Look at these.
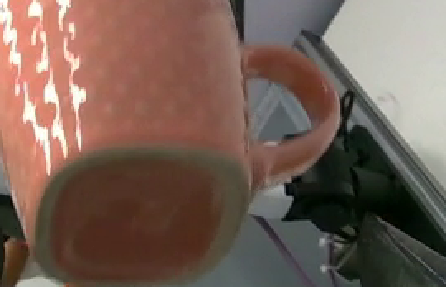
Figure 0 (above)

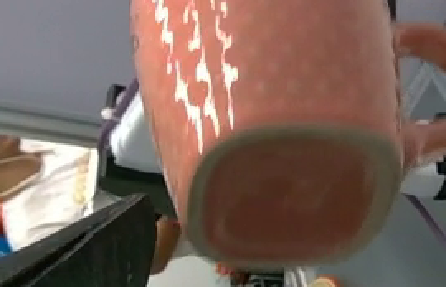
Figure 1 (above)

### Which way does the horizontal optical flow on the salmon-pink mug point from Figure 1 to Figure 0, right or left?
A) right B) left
B)

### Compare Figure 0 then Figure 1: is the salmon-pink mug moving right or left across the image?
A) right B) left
A)

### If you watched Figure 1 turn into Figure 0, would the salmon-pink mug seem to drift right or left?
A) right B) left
B)

